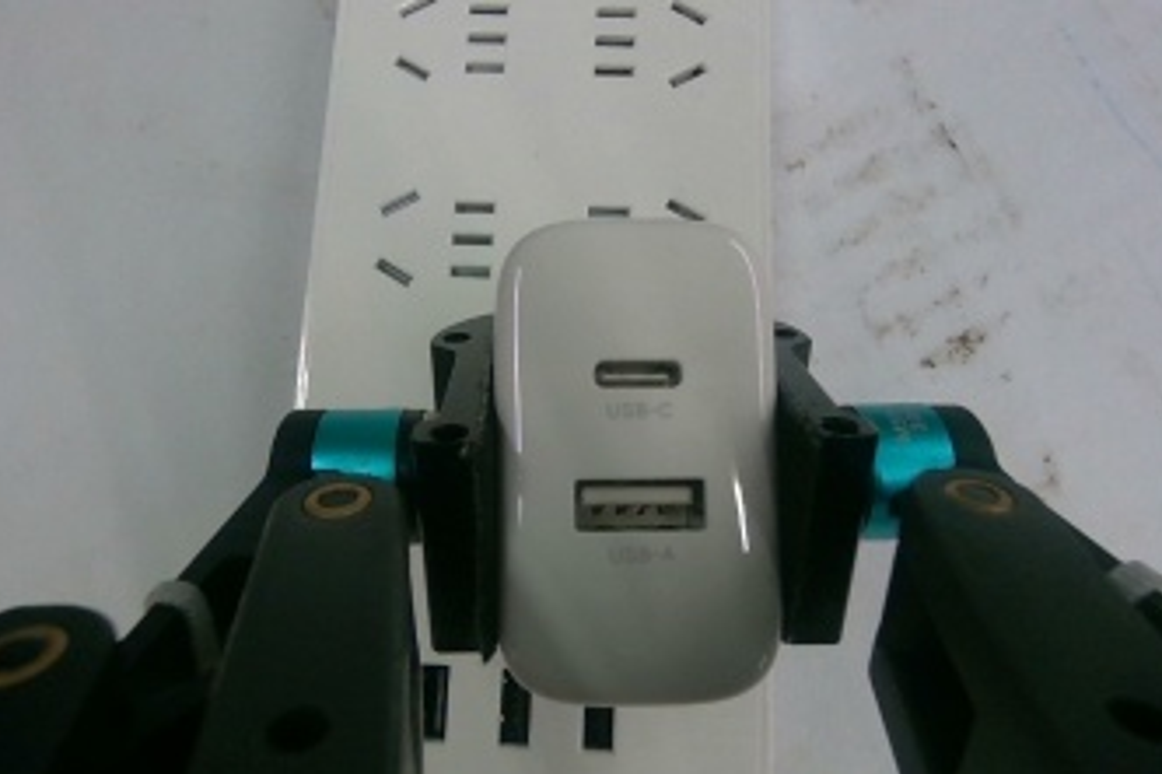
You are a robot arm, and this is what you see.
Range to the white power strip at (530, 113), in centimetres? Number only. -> 14.6
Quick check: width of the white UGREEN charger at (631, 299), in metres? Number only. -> 0.032
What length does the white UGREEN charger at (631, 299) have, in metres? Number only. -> 0.058
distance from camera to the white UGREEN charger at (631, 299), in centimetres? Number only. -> 9.4
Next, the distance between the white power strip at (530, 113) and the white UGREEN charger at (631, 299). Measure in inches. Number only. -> 2.7
